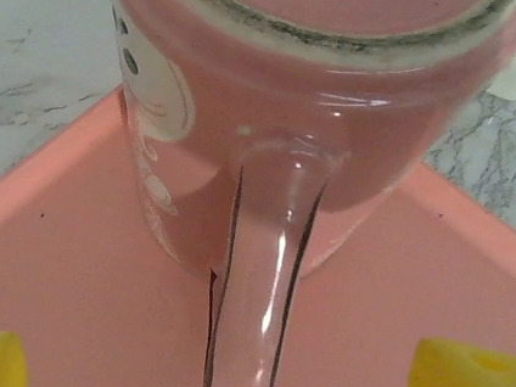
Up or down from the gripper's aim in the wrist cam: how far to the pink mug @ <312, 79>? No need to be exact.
0.05 m up
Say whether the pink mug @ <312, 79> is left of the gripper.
Nope
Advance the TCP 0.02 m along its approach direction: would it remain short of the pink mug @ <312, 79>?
Nope
